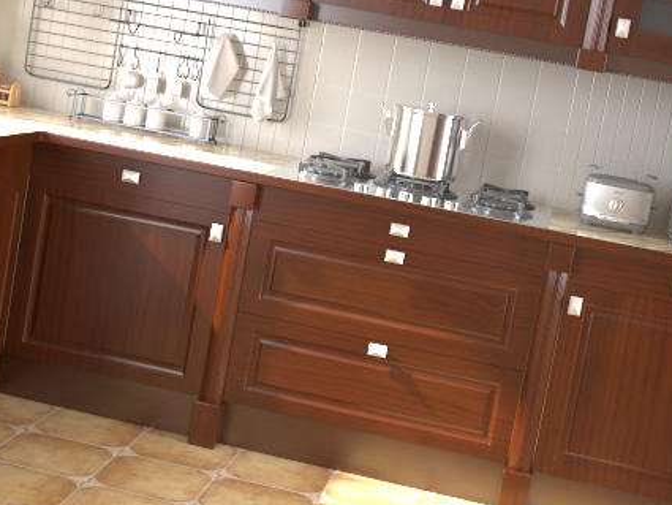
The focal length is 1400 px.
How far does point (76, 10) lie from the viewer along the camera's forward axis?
459 centimetres

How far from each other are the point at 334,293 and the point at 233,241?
324 millimetres

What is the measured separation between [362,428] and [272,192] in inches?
28.3

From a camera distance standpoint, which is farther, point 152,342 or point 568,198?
point 568,198

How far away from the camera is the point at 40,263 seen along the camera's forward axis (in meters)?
4.12

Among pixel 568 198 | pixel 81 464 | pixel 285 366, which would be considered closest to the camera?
pixel 81 464

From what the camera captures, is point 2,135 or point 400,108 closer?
point 2,135

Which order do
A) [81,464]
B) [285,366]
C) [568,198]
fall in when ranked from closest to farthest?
[81,464] < [285,366] < [568,198]

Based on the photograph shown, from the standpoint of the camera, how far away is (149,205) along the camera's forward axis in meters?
4.03

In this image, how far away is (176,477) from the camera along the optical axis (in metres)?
3.77

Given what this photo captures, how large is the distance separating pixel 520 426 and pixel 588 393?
0.21m

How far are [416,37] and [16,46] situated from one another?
1.47 meters

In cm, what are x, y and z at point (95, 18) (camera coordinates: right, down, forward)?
(-80, -78, 458)

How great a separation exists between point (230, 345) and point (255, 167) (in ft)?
1.71

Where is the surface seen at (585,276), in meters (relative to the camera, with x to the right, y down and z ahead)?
(0.68, 0.06, 3.85)

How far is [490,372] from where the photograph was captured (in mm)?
3929

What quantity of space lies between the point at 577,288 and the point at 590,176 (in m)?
0.38

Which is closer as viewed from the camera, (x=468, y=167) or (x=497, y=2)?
(x=497, y=2)

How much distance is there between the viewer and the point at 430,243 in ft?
12.8

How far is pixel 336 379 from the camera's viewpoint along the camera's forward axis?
4007mm

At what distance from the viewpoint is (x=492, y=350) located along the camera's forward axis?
3.92 m

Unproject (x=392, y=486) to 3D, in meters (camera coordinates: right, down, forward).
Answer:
(0.16, 0.66, 4.02)

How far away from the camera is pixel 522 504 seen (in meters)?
3.92
